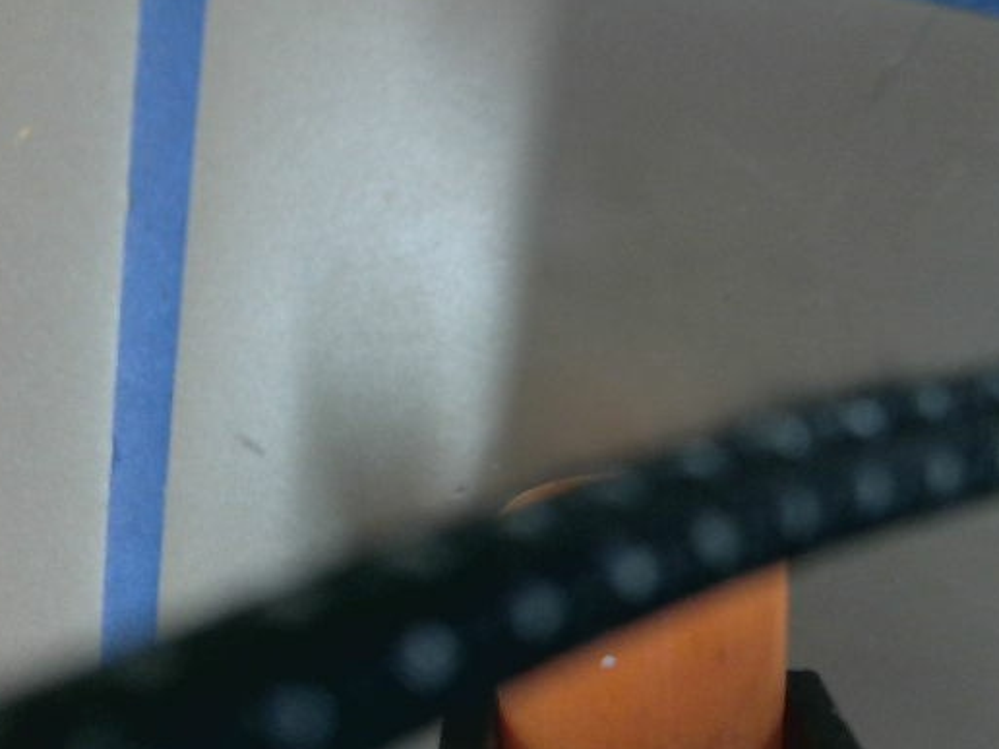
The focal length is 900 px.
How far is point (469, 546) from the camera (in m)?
0.16
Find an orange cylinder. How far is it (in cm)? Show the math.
Location: (643, 744)
Opposite edges: (502, 714), (781, 714)
Apparent span = 781 - 502 = 279 px
Real span: about 4.1 cm
Depth = focal length * real span / apparent span = 900 * 4.1 / 279 = 13.2 cm
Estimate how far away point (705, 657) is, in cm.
12.9
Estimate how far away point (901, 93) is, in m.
0.14
